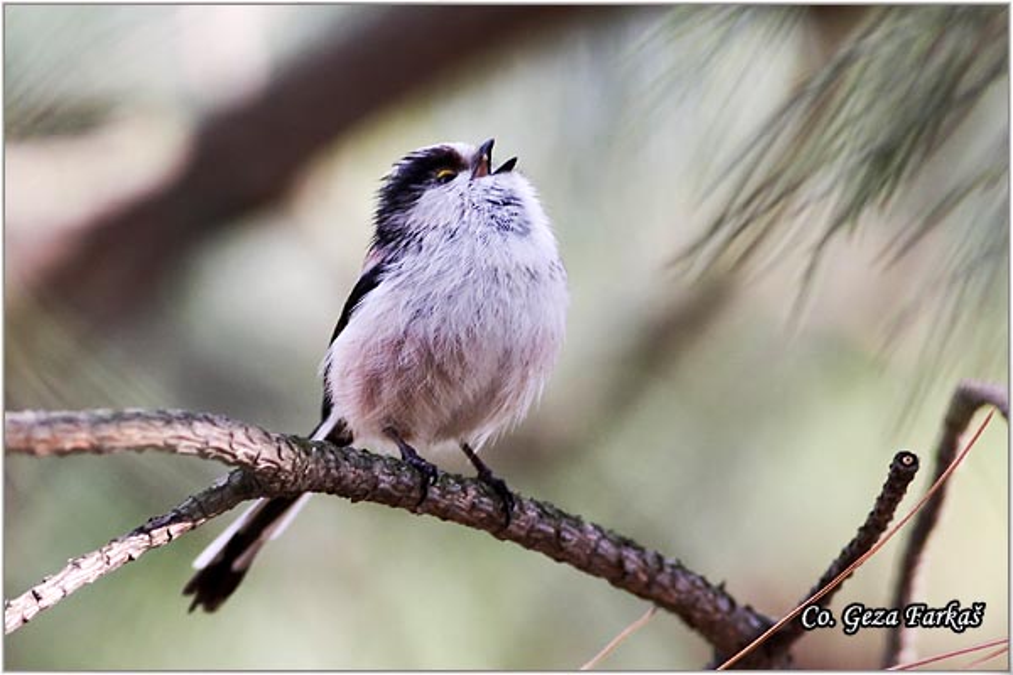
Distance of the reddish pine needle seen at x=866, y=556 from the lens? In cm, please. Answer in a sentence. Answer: Seen from the camera, the reddish pine needle seen at x=866, y=556 lies at a depth of 36.2 cm.
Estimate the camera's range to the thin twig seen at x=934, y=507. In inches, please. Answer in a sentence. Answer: The distance from the camera to the thin twig seen at x=934, y=507 is 15.1 in.
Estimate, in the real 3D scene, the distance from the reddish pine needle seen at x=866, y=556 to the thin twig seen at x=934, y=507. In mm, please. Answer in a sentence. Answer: The distance from the reddish pine needle seen at x=866, y=556 to the thin twig seen at x=934, y=507 is 29 mm.
